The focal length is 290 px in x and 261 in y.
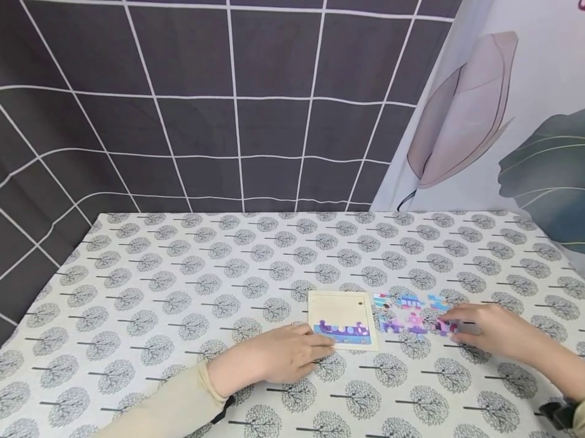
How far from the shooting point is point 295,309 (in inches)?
19.74

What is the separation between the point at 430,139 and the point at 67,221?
0.746m

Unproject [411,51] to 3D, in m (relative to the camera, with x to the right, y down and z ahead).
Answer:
(0.173, -0.273, 0.427)

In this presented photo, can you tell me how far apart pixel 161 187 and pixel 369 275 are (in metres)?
0.473

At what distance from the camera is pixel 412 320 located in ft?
1.606

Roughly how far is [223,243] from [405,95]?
17.88 inches

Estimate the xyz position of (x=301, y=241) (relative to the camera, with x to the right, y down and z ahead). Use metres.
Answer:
(0.019, 0.054, 0.618)

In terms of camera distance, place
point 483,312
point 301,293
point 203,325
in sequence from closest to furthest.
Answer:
point 483,312 < point 203,325 < point 301,293

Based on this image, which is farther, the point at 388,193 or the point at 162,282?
the point at 388,193

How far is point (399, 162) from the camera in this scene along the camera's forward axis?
23.09 inches

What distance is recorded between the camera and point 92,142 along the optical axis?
0.501 metres

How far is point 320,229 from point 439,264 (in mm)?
249

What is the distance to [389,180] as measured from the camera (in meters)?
0.619

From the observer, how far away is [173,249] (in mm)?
586

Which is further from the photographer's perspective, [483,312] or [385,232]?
[385,232]

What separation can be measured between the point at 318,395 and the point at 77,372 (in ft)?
1.161

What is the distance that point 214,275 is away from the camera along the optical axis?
547 mm

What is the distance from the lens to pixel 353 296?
20.52 inches

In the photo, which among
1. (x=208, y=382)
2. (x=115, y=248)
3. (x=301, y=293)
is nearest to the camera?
(x=208, y=382)

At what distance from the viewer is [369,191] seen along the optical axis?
64.6cm

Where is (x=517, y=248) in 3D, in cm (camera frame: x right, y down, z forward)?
(46.3, 6.8, 61.1)

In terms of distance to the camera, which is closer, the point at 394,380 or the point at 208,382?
the point at 208,382

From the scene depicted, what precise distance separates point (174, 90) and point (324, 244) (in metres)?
0.417
